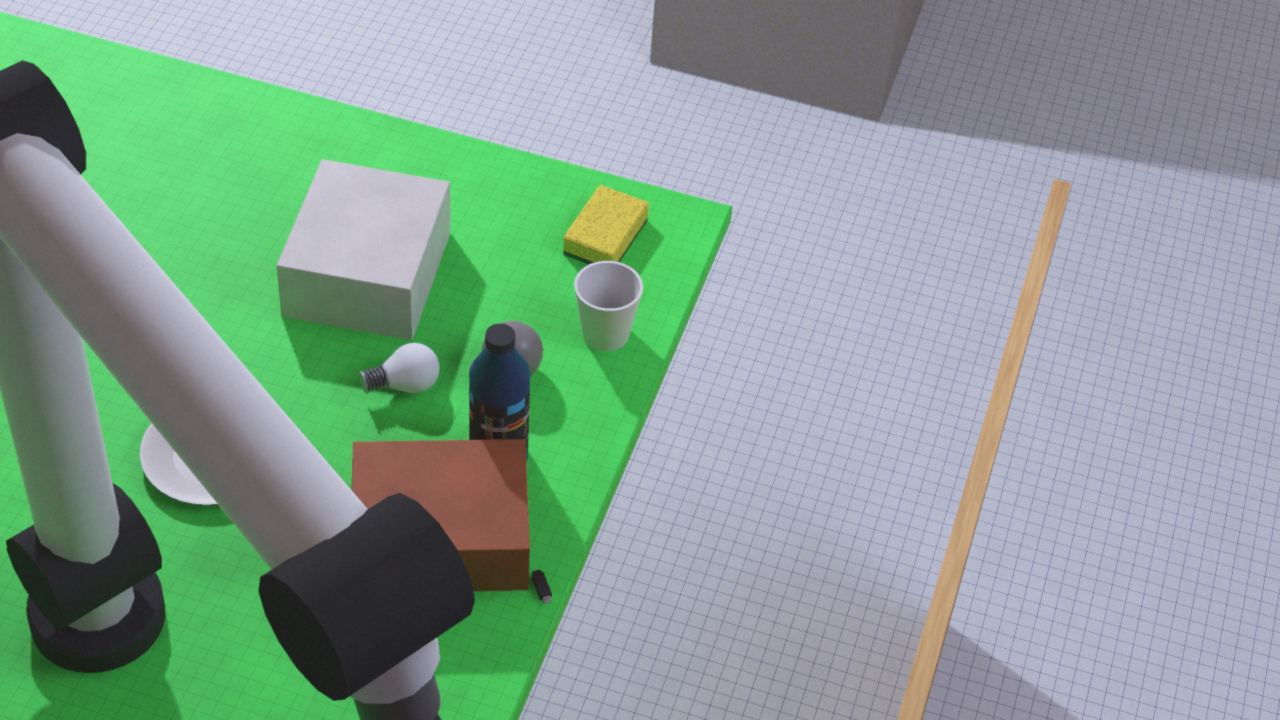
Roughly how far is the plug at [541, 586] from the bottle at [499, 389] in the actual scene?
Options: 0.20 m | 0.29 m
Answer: 0.20 m
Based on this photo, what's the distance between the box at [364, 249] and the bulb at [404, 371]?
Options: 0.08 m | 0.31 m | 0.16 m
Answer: 0.16 m
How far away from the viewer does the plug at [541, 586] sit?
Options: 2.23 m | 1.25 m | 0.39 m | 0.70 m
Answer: 2.23 m
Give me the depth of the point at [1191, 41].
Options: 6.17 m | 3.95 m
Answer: 3.95 m
